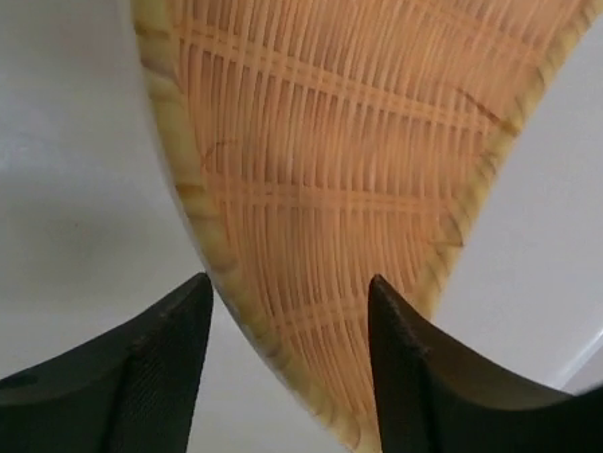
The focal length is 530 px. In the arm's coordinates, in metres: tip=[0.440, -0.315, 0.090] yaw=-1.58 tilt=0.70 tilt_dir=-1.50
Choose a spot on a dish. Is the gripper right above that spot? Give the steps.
Dish: pixel (348, 137)
Spot straight below the gripper: (246, 241)
Offset right in the image: about 0.057 m
Offset up in the image: about 0.001 m
Image right, in the arm's axes = (cos(yaw), sin(yaw)) = (cos(-1.58), sin(-1.58)) = (-0.009, -1.000)
Image up, in the arm's axes = (-sin(yaw), cos(yaw)) = (1.000, -0.009)
Move = offset right * image right + offset up * image up = 0.057 * (-0.009, -1.000) + 0.001 * (1.000, -0.009) = (0.000, -0.057) m
Goal = tip + move = (0.440, -0.315) + (0.000, -0.057) = (0.440, -0.372) m
Distance to move = sqrt(0.000^2 + (-0.057)^2) = 0.057 m
Lined up (within 0.02 m)? 0.057 >= 0.02, so no
